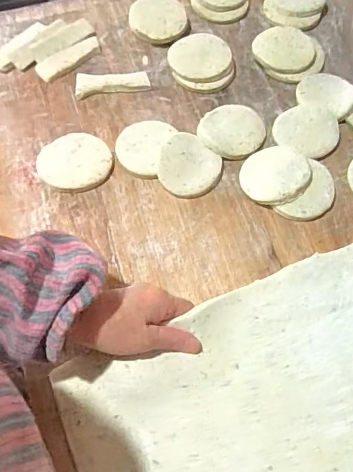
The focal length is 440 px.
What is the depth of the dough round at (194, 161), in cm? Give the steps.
Endpoints: (187, 132), (187, 198)
Real size ≈ 7.5 cm
Size in pixels = 198 - 132 = 66 px
Depth = focal length * real size / size in pixels = 440 * 7.5 / 66 = 50.0 cm
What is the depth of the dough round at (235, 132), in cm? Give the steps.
Endpoints: (196, 132), (266, 132)
Real size ≈ 8.4 cm
Size in pixels = 266 - 196 = 70 px
Depth = focal length * real size / size in pixels = 440 * 8.4 / 70 = 52.8 cm
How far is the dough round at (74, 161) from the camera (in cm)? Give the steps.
Endpoints: (35, 161), (114, 161)
Real size ≈ 8.9 cm
Size in pixels = 114 - 35 = 79 px
Depth = focal length * real size / size in pixels = 440 * 8.9 / 79 = 49.6 cm
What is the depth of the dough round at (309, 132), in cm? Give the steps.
Endpoints: (271, 132), (340, 132)
Real size ≈ 8.2 cm
Size in pixels = 340 - 271 = 69 px
Depth = focal length * real size / size in pixels = 440 * 8.2 / 69 = 52.3 cm
